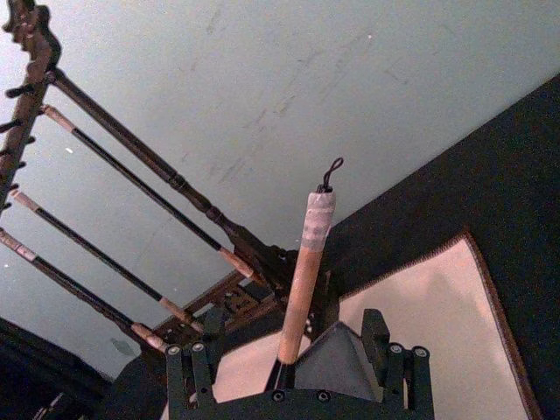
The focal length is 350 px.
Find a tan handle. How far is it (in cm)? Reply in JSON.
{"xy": [319, 212], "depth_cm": 18.5}
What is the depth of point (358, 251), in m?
0.40
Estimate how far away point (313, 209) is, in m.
0.19
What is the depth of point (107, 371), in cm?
100.3
